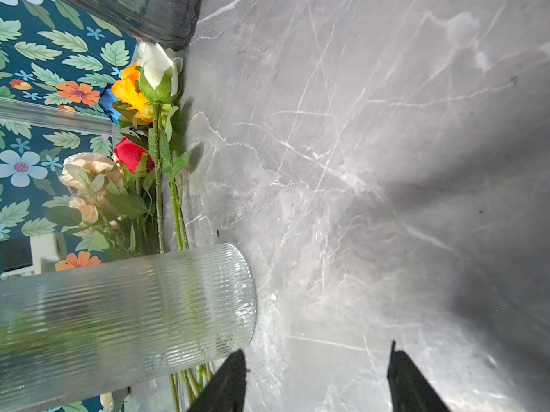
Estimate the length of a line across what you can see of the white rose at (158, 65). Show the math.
True size ≈ 4.2 cm
Opposite edges: (150, 85), (165, 49)
Size in the image = √((165 - 150)² + (85 - 49)²) = 39 px
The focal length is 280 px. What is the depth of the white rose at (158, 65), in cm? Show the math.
Distance = focal length · true size / size in the image = 280 · 4.2 / 39 = 30.2 cm
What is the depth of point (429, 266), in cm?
11.6
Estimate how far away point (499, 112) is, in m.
0.098
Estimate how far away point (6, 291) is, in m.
0.152
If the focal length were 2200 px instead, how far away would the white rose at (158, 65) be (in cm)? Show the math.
Distance = focal length · true size / size in the image = 2200 · 4.2 / 39 = 236.9 cm
